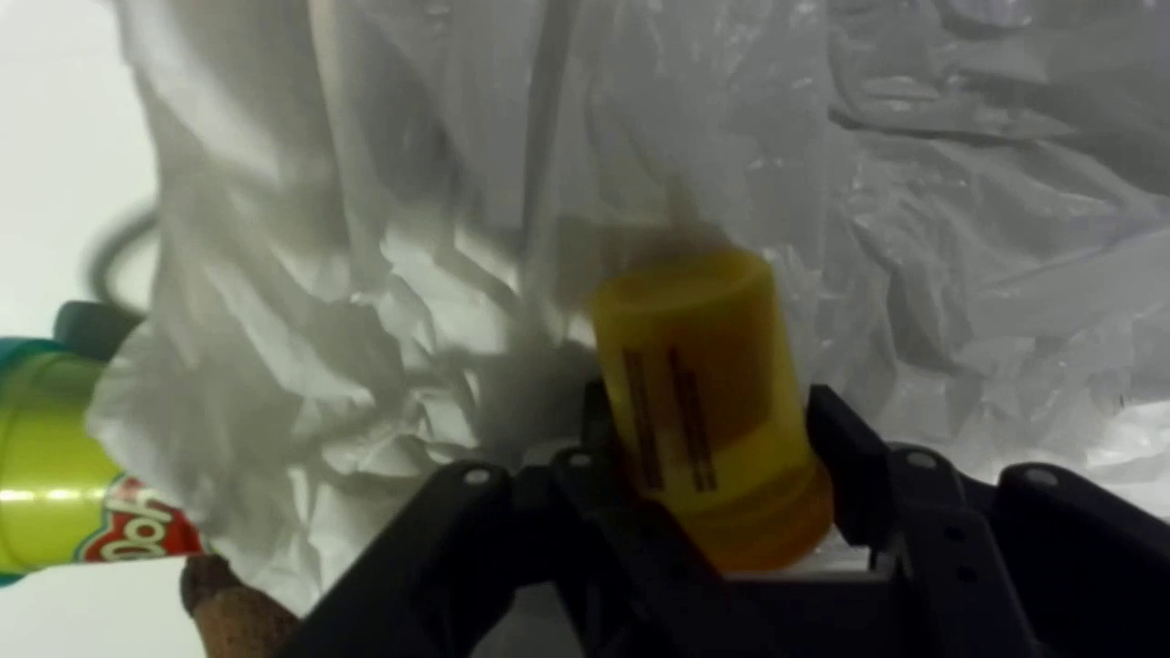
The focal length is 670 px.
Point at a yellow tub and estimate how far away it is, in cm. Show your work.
Pixel: (704, 384)
Endpoints: (619, 438), (798, 391)
Apparent size = √((798 − 619)² + (438 − 391)²) = 185 px
Physical size ≈ 3.6 cm
Depth = focal length × physical size ÷ apparent size = 670 × 3.6 ÷ 185 = 13.0 cm
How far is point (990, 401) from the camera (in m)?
0.170
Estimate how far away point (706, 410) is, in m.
0.124
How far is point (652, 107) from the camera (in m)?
0.136
